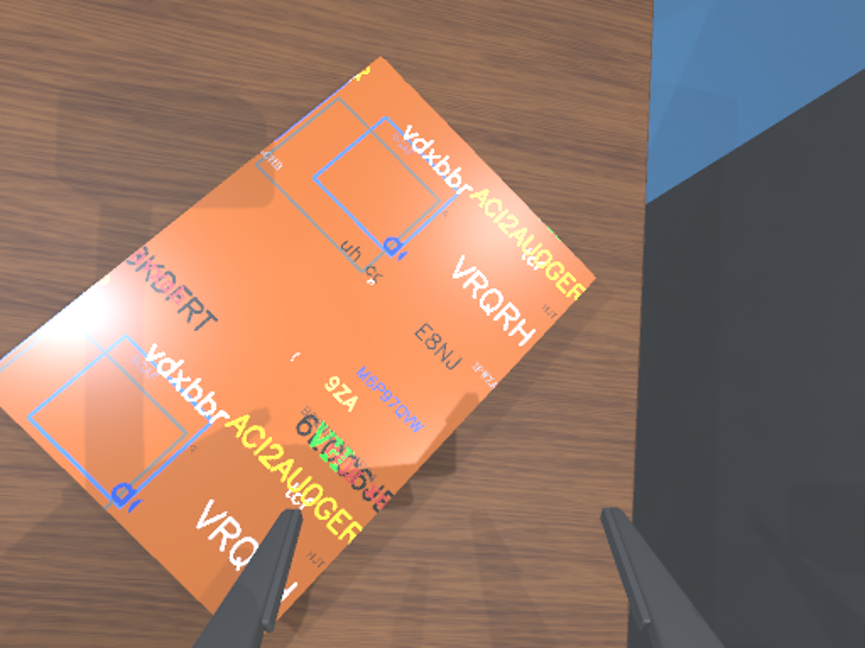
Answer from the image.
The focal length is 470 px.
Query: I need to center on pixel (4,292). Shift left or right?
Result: Left
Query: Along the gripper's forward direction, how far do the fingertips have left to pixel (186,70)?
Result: Approx. 17.2 centimeters
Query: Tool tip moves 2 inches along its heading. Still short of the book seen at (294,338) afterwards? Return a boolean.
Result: True
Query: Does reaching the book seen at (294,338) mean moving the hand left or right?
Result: Left
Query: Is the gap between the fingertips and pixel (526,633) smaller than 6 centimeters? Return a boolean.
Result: False
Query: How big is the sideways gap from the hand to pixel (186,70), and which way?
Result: Left by 12.0 centimeters
